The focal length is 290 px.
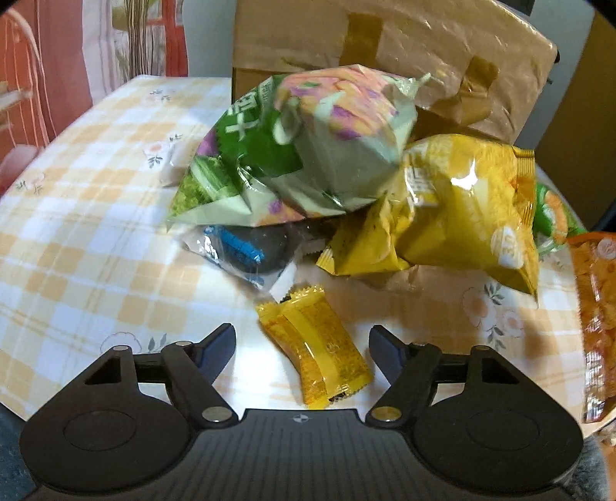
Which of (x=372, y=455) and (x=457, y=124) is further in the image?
(x=457, y=124)

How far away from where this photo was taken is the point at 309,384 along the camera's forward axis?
137mm

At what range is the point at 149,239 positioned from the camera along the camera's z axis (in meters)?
0.193

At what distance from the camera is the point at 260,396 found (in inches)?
5.63

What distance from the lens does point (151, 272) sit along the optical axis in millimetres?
178

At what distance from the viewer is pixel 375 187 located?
0.142m

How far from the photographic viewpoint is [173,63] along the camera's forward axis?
573 millimetres

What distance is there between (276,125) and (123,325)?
0.149m

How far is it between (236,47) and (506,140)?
0.287m

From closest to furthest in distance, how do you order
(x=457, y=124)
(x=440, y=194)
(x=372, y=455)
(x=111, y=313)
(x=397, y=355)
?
(x=372, y=455) < (x=397, y=355) < (x=440, y=194) < (x=111, y=313) < (x=457, y=124)

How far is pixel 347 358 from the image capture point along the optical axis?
14.8cm

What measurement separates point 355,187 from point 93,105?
21.32 inches

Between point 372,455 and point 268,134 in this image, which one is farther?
point 268,134

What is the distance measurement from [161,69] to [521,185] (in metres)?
0.774

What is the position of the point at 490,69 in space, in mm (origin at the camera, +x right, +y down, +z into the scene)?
(172, -174, 175)

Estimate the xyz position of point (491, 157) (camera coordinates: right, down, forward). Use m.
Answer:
(0.108, -0.059, 0.130)

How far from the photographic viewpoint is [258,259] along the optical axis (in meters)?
0.161

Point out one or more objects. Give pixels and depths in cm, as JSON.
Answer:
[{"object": "bench", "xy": [77, 216], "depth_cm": 19.6}, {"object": "blue wrapper", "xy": [238, 246], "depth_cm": 16.6}, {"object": "small yellow packet", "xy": [316, 347], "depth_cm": 14.8}, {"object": "brown box", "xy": [404, 46], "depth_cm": 18.6}]
